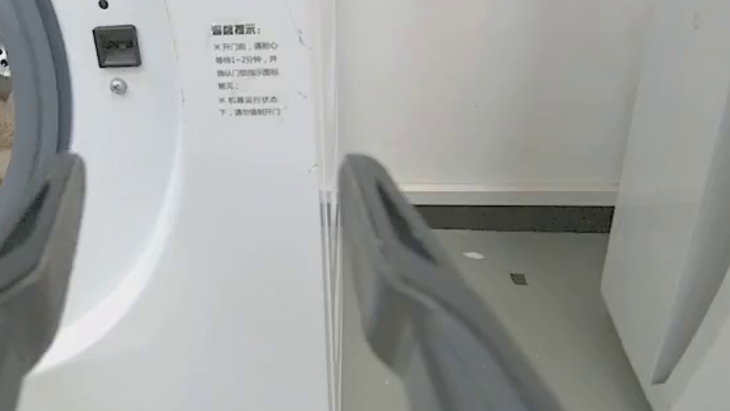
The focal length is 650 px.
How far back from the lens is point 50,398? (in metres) Its depth is about 0.418 metres.
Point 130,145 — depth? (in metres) Close to 0.332 metres.
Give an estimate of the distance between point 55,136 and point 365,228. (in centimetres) Somewhere around 28.3 centimetres.
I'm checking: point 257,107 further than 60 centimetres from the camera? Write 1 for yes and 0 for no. 0
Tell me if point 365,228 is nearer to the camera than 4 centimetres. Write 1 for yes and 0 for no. 0
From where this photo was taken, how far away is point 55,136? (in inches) Roughly 12.8 inches.
